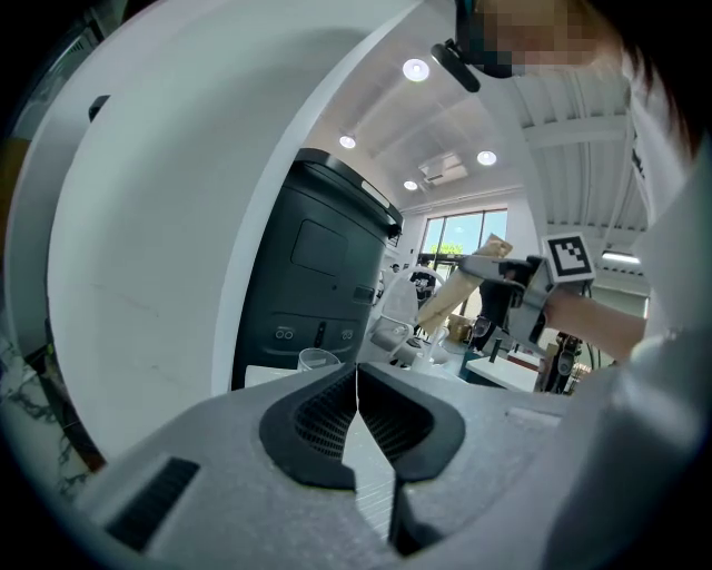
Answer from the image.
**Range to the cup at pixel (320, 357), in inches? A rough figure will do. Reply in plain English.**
Along the camera's viewing axis, the cup at pixel (320, 357) is 13 in out.

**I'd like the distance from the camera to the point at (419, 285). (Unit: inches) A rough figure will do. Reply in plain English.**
In camera coordinates, the point at (419, 285) has a depth of 119 in.

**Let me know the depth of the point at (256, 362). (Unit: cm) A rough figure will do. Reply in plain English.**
Looking through the camera, the point at (256, 362) is about 40 cm away.

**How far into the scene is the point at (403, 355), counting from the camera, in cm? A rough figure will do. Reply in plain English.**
Looking through the camera, the point at (403, 355) is about 98 cm away.

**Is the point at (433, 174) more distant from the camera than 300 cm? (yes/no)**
yes

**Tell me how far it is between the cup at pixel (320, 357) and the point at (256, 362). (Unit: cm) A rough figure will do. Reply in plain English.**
The actual distance between the cup at pixel (320, 357) and the point at (256, 362) is close to 22 cm.

